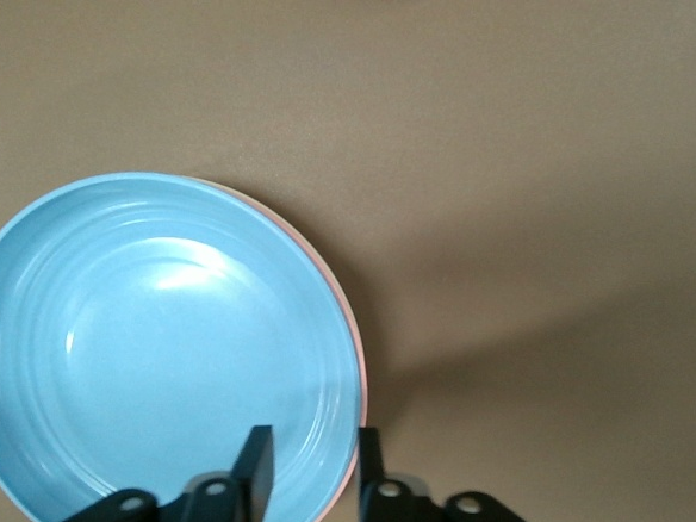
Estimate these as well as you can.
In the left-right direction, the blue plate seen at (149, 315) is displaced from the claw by 8.7 cm left.
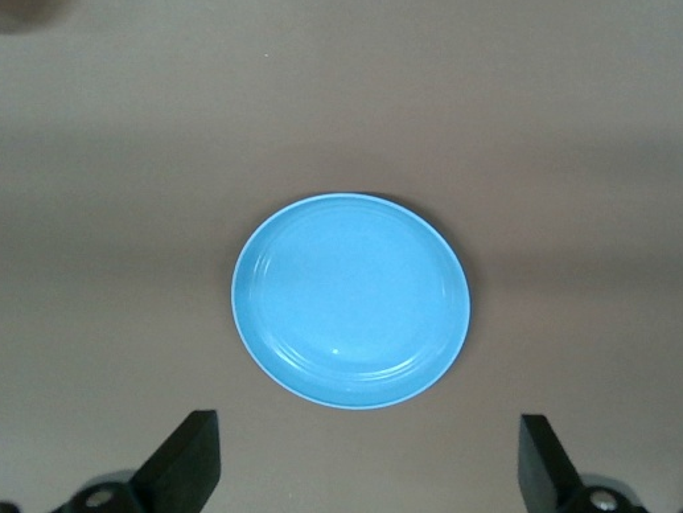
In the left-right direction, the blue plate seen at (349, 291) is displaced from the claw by 3.6 cm left.
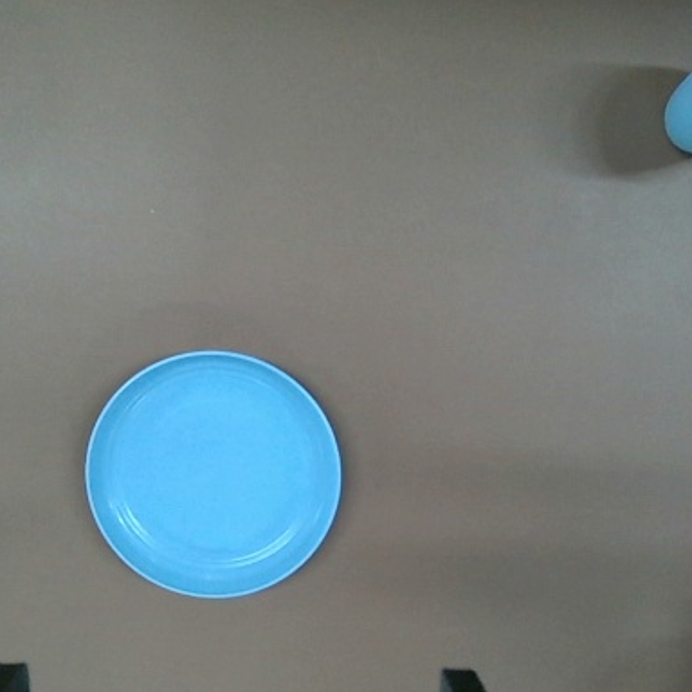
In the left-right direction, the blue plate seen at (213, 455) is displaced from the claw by 4.4 cm left.
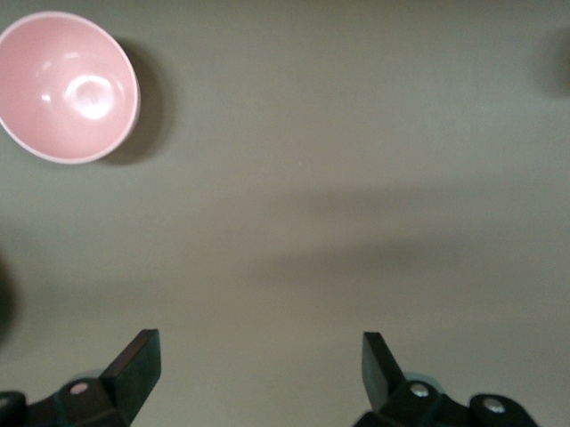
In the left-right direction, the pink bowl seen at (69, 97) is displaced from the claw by 21.9 cm left.
